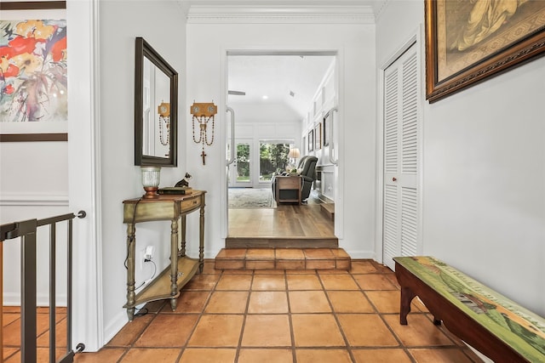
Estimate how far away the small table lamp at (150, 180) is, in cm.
179.4
